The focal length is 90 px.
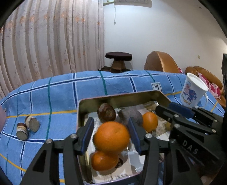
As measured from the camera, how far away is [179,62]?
1.755 m

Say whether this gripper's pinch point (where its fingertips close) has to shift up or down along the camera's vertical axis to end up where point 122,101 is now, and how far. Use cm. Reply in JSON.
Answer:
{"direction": "up", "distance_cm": 2.5}

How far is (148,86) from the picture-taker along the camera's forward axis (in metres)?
0.234

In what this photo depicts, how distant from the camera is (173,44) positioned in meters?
1.539

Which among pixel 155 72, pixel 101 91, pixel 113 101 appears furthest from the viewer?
pixel 155 72

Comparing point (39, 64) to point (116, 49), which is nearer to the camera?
point (39, 64)

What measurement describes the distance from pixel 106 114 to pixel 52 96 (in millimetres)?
153

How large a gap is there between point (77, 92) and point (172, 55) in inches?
102.08

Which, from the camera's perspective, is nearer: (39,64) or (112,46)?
(39,64)

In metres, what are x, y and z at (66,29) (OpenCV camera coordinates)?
(-0.636, -0.978, 0.844)

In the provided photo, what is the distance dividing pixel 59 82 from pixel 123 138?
21.5 centimetres

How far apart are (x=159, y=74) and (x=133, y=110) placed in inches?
8.14

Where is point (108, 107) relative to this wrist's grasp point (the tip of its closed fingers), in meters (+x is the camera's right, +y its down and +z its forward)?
(-0.006, -0.015, 0.041)

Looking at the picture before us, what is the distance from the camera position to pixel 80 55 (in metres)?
1.359

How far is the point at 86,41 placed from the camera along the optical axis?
4.620ft

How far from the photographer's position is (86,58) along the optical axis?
1.576 m

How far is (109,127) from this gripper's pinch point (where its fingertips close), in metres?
0.048

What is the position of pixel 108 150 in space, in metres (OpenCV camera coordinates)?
(-0.003, 0.056, 0.079)

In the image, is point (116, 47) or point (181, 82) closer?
point (181, 82)

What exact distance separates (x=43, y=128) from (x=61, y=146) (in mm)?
146

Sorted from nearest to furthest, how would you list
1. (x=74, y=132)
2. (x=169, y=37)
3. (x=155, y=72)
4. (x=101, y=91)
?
(x=74, y=132) < (x=101, y=91) < (x=155, y=72) < (x=169, y=37)

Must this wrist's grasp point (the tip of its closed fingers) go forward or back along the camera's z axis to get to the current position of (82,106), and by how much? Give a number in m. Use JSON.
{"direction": "forward", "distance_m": 0.042}

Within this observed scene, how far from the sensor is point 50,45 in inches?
29.18

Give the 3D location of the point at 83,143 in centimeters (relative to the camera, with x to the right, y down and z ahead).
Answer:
(-2.5, 4.1, 6.7)

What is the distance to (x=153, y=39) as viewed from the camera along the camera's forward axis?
1.667 meters

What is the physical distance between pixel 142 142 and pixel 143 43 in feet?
7.887

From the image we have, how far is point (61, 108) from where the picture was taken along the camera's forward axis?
0.640ft
